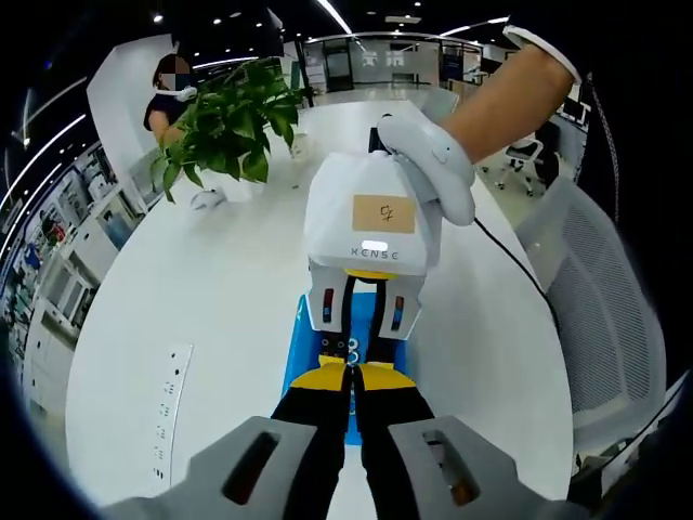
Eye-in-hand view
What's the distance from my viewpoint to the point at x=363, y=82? 465.0cm or so.
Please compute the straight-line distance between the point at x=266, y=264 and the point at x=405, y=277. The distance is about 29.0cm.
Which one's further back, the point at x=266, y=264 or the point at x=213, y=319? The point at x=266, y=264, it's more distant.
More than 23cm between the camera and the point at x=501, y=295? Yes.
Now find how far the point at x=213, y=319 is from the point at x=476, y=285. They're about 41.9cm apart.
